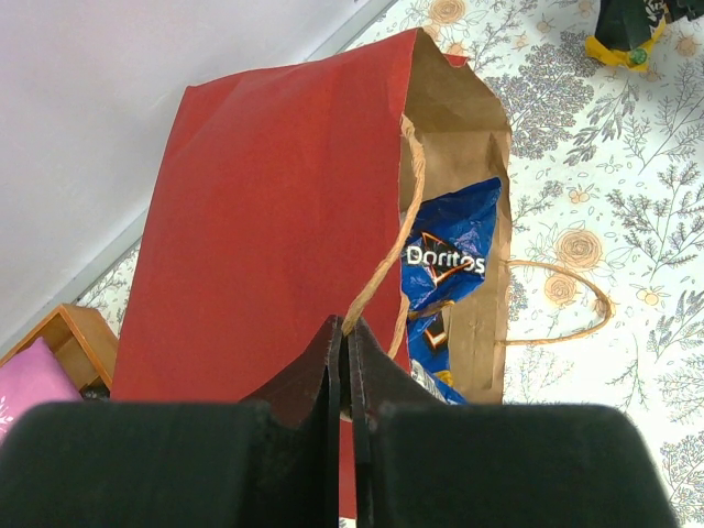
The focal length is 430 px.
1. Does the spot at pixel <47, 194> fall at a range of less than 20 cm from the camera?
no
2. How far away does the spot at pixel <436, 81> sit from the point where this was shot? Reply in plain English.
About 27.9 cm from the camera.
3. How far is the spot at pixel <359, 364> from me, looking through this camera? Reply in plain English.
It's roughly 9.7 cm from the lens.
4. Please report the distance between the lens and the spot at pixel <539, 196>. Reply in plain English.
Looks like 40.6 cm.
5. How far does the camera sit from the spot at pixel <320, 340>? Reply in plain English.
About 11.5 cm.
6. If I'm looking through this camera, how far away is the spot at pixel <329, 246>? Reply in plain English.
About 18.9 cm from the camera.
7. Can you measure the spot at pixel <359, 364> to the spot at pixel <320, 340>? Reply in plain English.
Looks like 2.1 cm.
